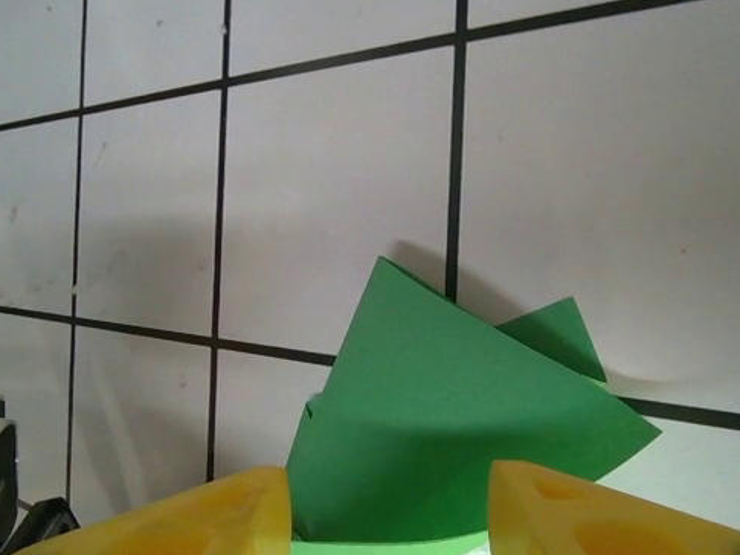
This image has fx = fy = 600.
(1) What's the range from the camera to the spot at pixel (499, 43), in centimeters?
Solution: 16.8
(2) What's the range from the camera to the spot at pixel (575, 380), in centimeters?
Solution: 15.2
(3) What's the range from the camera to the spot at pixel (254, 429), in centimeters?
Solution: 22.1
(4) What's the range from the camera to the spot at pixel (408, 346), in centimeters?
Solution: 18.0
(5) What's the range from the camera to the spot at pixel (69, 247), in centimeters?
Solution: 29.1
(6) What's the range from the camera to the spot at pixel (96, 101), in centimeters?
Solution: 27.9
